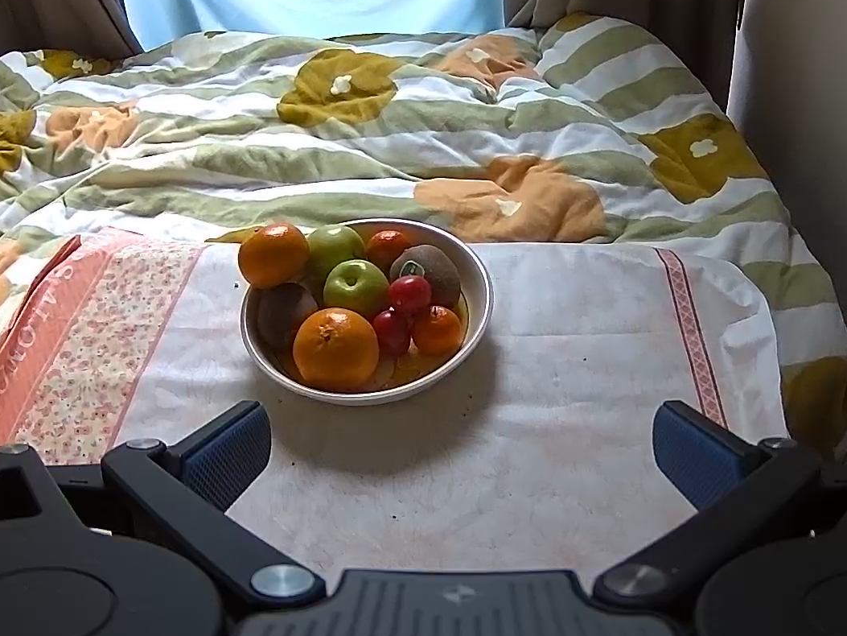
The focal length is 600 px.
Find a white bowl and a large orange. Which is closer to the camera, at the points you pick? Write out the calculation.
White bowl: pixel (477, 287), depth ≈ 48.6 cm
Large orange: pixel (334, 348), depth ≈ 40.4 cm
Compare the depths: 40.4 < 48.6
Closer: large orange
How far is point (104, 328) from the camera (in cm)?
49.1
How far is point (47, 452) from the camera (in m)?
0.39
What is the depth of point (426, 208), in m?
0.87
